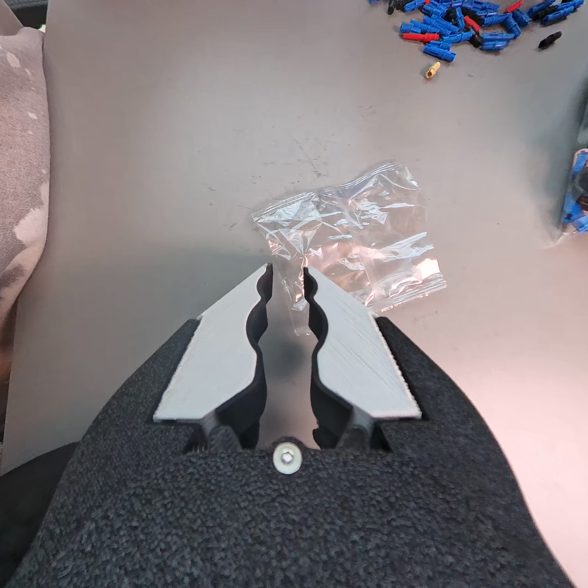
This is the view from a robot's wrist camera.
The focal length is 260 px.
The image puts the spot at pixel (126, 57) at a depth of 18.8 centimeters.
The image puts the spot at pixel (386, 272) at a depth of 16.9 centimeters.
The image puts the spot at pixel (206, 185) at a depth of 17.4 centimeters.
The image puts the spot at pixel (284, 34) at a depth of 19.7 centimeters.
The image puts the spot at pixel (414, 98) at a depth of 19.2 centimeters.
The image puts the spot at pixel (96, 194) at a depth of 17.0 centimeters.
